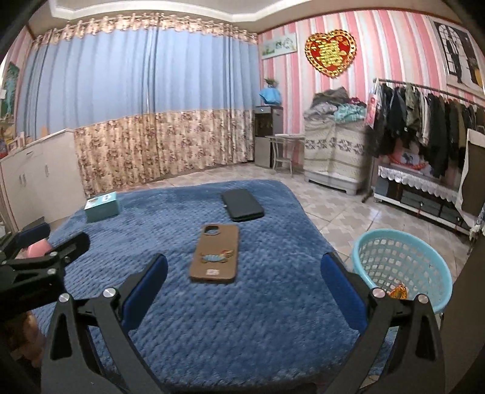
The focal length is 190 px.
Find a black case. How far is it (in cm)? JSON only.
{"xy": [241, 205], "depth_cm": 46.6}
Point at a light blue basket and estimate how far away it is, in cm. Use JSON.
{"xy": [388, 257], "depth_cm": 34.5}
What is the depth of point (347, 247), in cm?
104.8
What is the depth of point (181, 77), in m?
2.13
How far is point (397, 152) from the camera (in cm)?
157.9
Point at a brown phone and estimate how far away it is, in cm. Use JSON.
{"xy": [214, 263], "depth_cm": 28.9}
